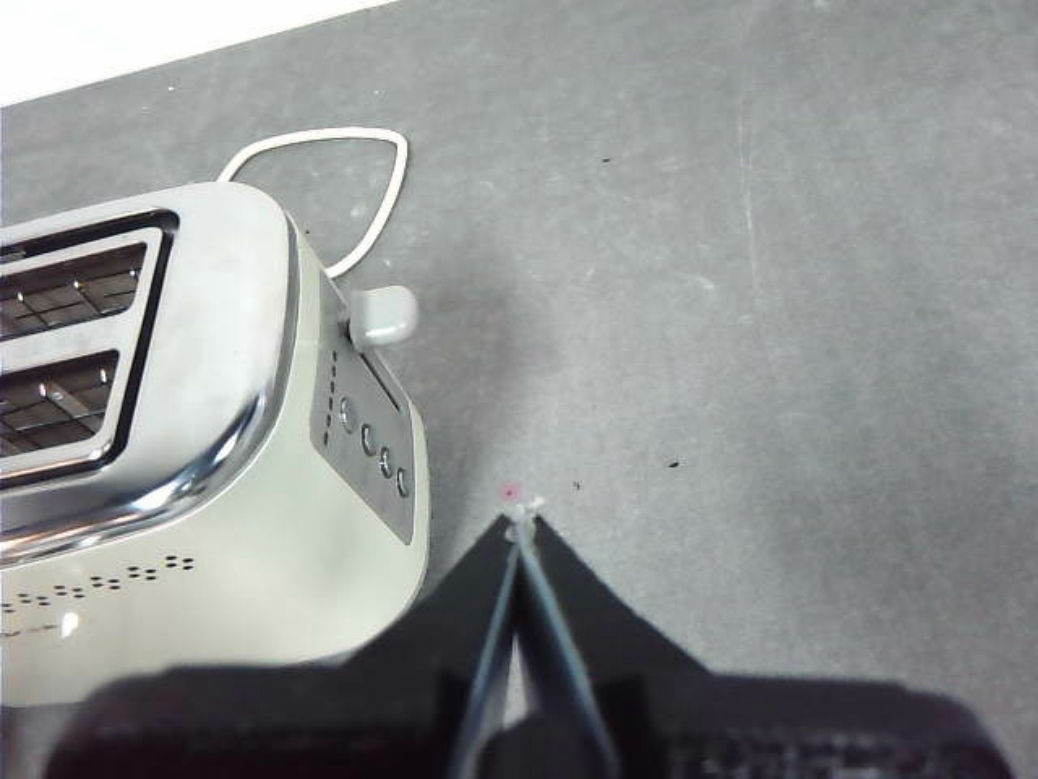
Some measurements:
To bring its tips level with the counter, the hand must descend 22.9 centimeters.
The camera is 35.3 centimeters above the counter.
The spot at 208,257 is 17.9 centimeters above the counter.
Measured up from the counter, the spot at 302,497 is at 13.7 centimeters.
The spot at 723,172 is 0.0 centimeters above the counter.
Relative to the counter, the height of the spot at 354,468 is 11.2 centimeters.
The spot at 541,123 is 0.0 centimeters above the counter.
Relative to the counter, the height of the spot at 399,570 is 4.7 centimeters.
